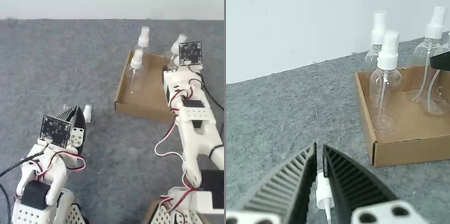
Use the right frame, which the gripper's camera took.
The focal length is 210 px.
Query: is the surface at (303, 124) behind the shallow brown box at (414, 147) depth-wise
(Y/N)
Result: Y
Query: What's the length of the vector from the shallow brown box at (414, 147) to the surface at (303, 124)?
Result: 16.1 centimeters
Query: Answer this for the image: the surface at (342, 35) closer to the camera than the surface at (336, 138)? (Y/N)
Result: N
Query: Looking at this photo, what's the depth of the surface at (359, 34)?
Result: 48.2 centimeters
